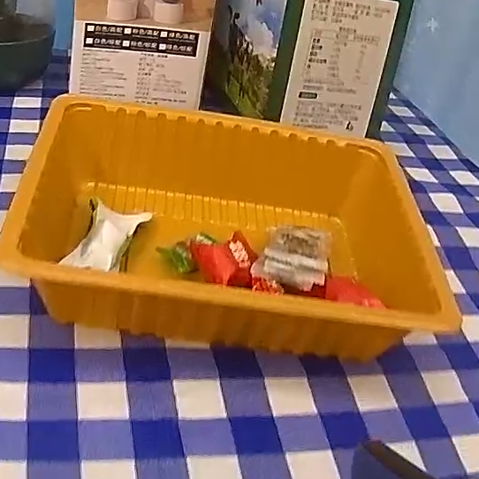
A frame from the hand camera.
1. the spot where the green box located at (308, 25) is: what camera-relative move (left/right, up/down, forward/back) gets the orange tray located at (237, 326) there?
8.1 cm to the right, 25.1 cm up, 14.1 cm forward
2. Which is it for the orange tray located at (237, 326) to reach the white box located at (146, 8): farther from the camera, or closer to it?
farther
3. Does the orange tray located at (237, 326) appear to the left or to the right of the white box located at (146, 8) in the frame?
right
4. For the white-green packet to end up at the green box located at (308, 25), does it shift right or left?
right
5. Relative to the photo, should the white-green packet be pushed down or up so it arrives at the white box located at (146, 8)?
up
